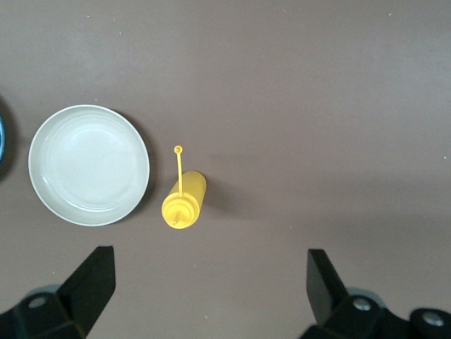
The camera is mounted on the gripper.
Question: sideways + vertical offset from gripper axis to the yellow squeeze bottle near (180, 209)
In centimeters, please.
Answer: The gripper should go 5.3 cm to the left and 5.7 cm down.

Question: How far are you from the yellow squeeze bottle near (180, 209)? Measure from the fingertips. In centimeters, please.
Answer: Distance is 24.6 cm.

